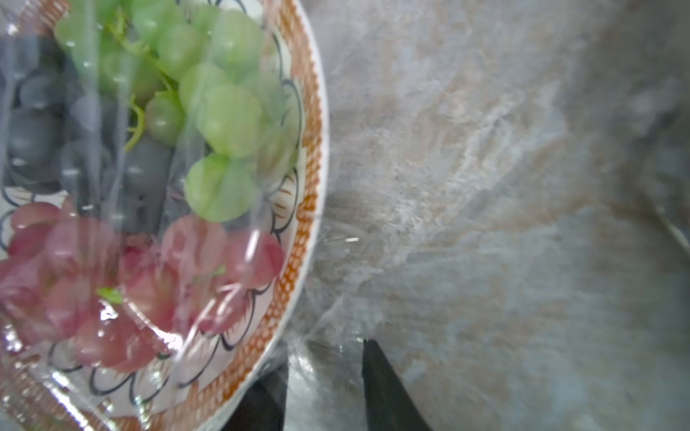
[request] For someone behind the camera facing the same way, is the plastic wrap at pixel x=164, y=129 on their left-hand side?
A. no
B. yes
[reply] B
[request] Swinging the camera right or left would put the plastic wrap at pixel x=164, y=129 farther from the centre of view. Which is it?
A. left
B. right
[reply] B
